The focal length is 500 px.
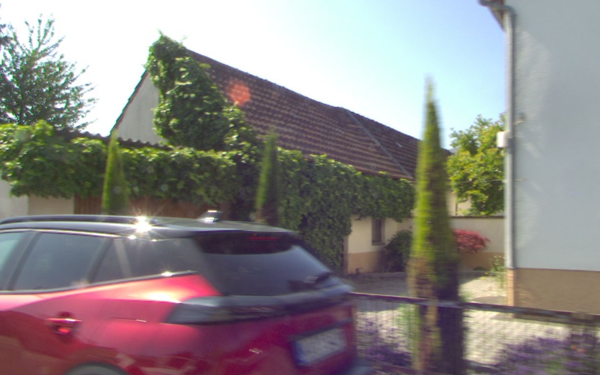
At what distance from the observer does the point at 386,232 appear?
16335 mm

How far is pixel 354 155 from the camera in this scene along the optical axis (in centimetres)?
1454

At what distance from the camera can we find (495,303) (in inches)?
339

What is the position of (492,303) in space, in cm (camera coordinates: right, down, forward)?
(343, 198, 865)

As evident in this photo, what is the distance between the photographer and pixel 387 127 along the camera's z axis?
846 inches

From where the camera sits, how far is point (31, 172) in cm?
675

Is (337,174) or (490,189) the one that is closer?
(337,174)

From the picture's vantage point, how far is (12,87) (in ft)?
98.2

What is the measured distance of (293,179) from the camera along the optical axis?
10.6 m

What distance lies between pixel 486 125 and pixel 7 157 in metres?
14.9

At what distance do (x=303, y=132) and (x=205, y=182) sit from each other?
489 centimetres

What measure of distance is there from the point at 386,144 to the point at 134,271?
54.4ft

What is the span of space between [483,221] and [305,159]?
7.30m

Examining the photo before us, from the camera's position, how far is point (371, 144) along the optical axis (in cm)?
1718

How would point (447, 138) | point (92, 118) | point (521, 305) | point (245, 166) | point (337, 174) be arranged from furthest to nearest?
point (92, 118) > point (337, 174) > point (245, 166) > point (521, 305) > point (447, 138)

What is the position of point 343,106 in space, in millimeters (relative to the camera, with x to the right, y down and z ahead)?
(1646, -2885, 18665)

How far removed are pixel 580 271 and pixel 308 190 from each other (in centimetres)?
574

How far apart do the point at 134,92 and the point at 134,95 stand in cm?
8

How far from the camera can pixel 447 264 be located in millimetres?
3871

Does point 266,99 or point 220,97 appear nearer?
point 220,97

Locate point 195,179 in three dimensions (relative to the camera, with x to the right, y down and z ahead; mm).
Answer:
(-1753, -130, 8646)

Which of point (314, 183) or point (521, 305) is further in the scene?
point (314, 183)

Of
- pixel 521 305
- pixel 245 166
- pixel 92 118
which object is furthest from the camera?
pixel 92 118
